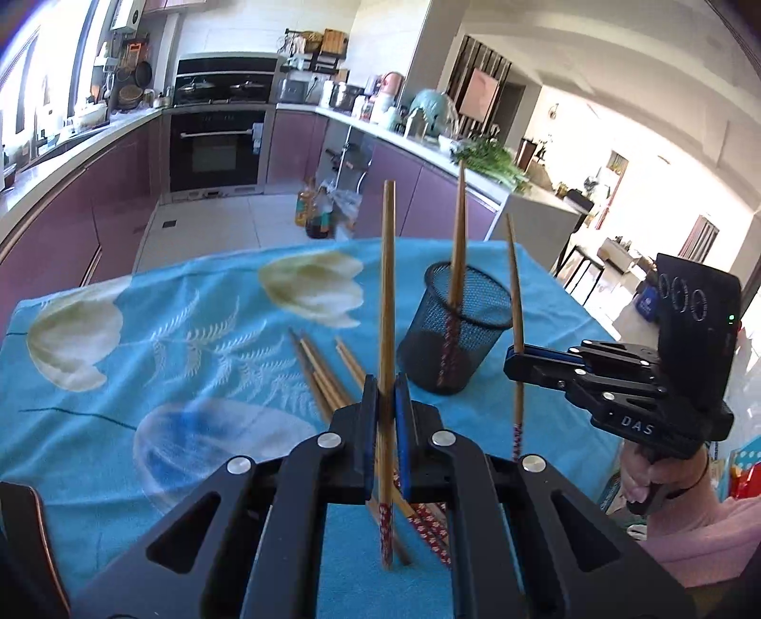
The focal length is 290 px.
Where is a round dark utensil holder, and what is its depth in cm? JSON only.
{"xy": [445, 344], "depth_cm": 24.1}
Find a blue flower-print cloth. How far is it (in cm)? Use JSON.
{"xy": [141, 366], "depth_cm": 19.2}
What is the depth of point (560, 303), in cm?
48.3
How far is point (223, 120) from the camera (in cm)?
159.9
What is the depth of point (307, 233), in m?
1.85
